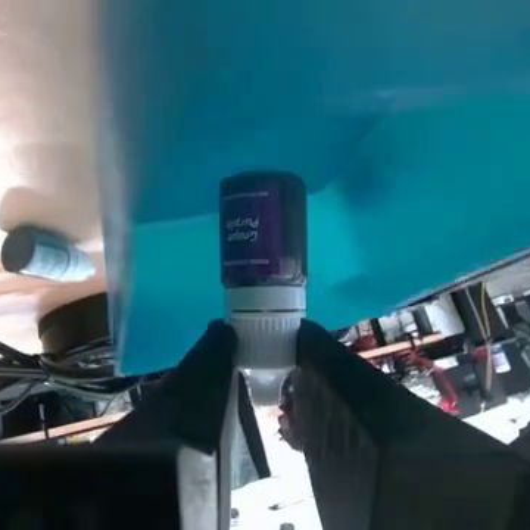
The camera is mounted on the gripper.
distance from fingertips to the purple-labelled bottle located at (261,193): 3.5 cm
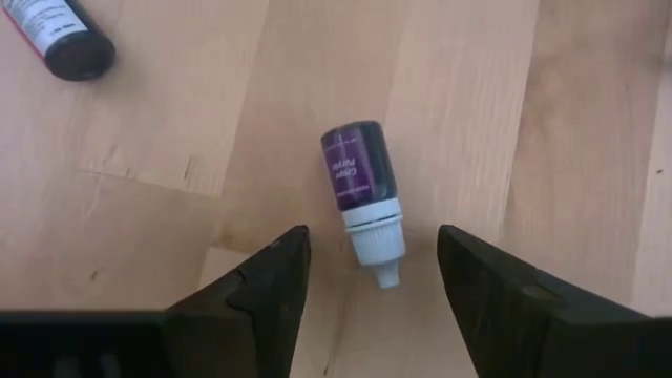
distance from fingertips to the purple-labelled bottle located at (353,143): 3.5 cm
